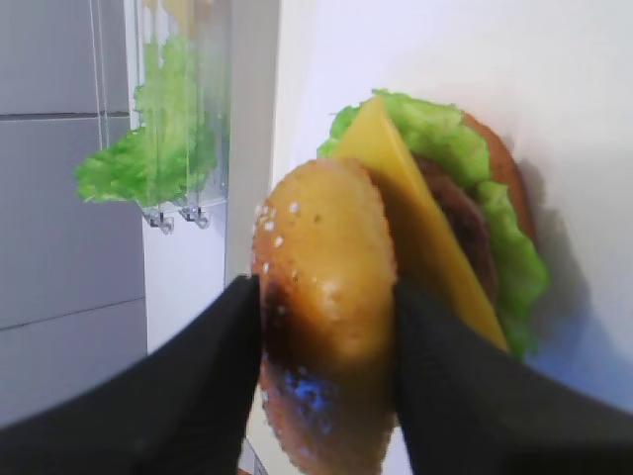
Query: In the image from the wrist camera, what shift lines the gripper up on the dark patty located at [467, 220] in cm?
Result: To center the dark patty located at [467, 220] on the tool axis, the gripper moves 4.2 cm right and 1.9 cm up.
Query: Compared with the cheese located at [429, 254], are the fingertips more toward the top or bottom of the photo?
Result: The fingertips are closer to the bottom edge than the cheese located at [429, 254].
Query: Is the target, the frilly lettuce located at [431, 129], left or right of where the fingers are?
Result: To center on the frilly lettuce located at [431, 129], the arm must translate right.
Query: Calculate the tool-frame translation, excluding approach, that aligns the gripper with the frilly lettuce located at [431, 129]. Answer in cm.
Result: The sideways and vertical offset from the gripper's axis to the frilly lettuce located at [431, 129] is 3.7 cm right and 3.9 cm up.
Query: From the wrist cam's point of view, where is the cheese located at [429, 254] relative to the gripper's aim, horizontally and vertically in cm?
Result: Aligning the claw with the cheese located at [429, 254] in the gripper's own frame takes 3.0 cm right and 1.2 cm up.
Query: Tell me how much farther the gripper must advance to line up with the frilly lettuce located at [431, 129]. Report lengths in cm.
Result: The forward distance from the fingertips along the approach axis to the frilly lettuce located at [431, 129] is 5.4 cm.
